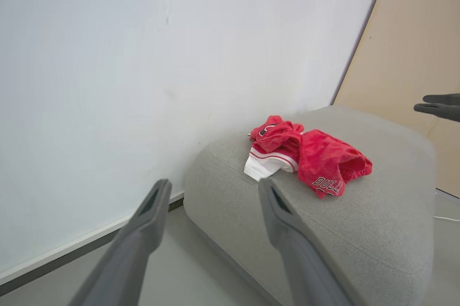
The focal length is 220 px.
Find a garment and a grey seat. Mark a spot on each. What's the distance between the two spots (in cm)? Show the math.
Garment: pixel (333, 164), depth ≈ 38.9 cm
Grey seat: pixel (370, 224), depth ≈ 39.6 cm
Difference in the image plane ≈ 13.8 cm
Depth difference = 39.6 - 38.9 = 0.7 cm
Distance = √(difference in the image plane² + depth difference²) = √(13.8² + 0.7²) = 13.8 cm
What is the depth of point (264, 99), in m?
0.914
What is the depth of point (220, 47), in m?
0.616
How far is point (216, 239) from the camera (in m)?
0.590
